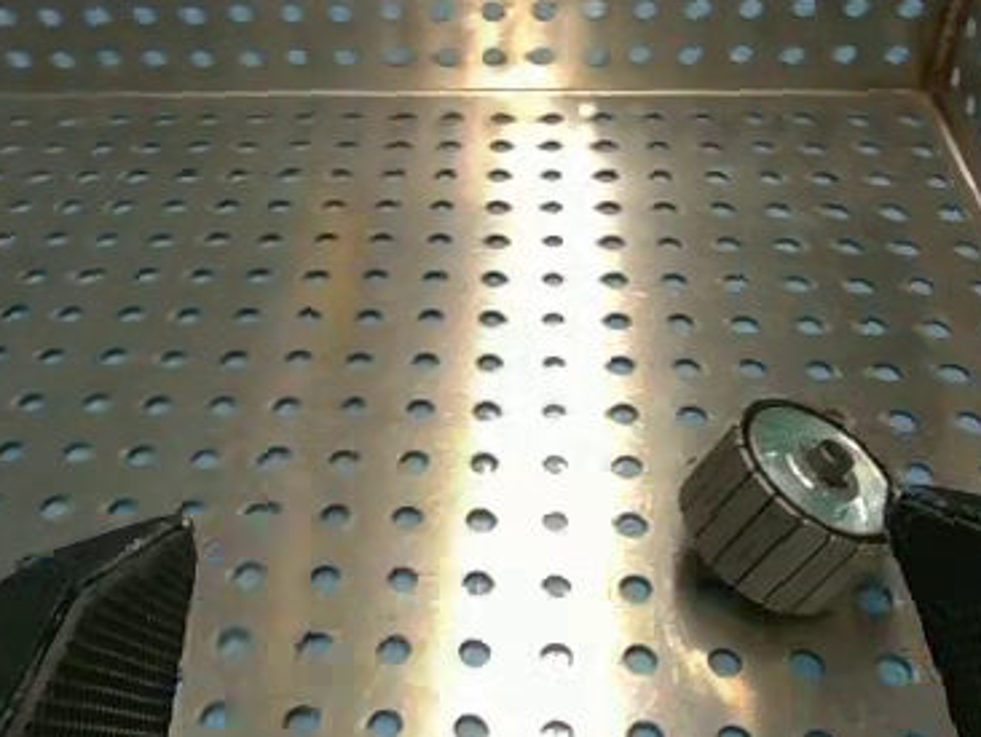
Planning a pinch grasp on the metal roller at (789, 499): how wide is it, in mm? 32 mm
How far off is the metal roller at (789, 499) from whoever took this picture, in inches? 7.2 in
